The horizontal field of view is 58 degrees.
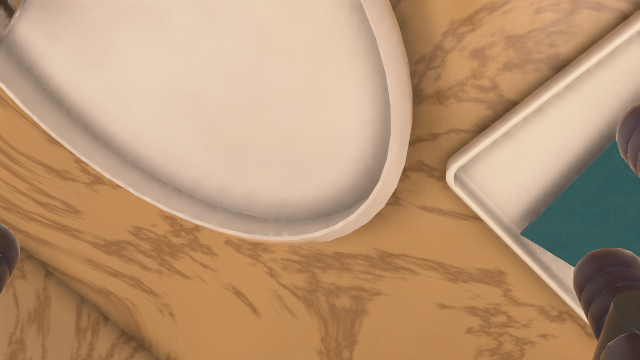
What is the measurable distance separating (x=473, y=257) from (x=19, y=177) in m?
0.597

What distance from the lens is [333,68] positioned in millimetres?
591

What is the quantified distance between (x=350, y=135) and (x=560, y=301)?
1.054 ft

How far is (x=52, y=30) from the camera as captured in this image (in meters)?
0.640

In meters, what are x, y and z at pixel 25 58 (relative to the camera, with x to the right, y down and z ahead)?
(-0.339, -0.140, 0.662)

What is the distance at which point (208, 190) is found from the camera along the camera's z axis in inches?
27.31

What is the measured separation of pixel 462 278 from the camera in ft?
2.279

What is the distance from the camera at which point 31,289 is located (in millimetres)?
801

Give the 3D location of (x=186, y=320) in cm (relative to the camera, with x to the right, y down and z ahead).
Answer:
(-19.1, 20.2, 82.7)

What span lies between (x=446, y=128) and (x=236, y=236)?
0.261 meters

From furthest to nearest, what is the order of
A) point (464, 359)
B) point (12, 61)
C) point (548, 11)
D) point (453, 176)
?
point (464, 359), point (12, 61), point (453, 176), point (548, 11)

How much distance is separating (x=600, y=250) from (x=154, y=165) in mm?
601

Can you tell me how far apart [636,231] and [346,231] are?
0.966 ft

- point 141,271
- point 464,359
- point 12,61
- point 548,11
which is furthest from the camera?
point 141,271

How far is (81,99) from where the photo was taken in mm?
673

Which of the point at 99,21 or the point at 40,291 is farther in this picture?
the point at 40,291

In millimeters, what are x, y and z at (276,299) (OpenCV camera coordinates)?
(-58, 160, 772)

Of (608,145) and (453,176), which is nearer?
(608,145)

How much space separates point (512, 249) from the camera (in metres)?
0.631

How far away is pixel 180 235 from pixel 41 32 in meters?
0.293

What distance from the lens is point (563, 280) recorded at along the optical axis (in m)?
0.656

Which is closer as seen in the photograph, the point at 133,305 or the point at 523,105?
the point at 523,105

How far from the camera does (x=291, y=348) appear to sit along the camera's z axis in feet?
2.651
